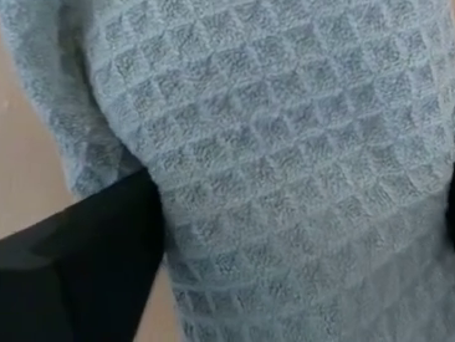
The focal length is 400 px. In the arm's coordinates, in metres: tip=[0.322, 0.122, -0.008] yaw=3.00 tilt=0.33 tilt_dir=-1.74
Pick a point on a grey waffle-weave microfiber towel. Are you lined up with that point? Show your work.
Grey waffle-weave microfiber towel: pixel (226, 23)
Where the gripper would land: (313, 188)
Gap right in the picture ≈ -0.021 m
Gap up in the picture ≈ 0.039 m
Picture right, in the arm's axes = (cos(yaw), sin(yaw)) = (cos(3.00), sin(3.00)) = (-0.990, 0.141)
Picture up, in the arm's axes = (-sin(yaw), cos(yaw)) = (-0.141, -0.990)
Move = gap right · picture right + gap up · picture up = -0.021 · (-0.990, 0.141) + 0.039 · (-0.141, -0.990) = (0.015, -0.042) m
New position = tip + move = (0.322, 0.122) + (0.015, -0.042) = (0.337, 0.080) m
Distance to move = √(0.015² + (-0.042)²) = 0.045 m
Lined up (within 0.02 m)? 0.045 ≥ 0.02, so no
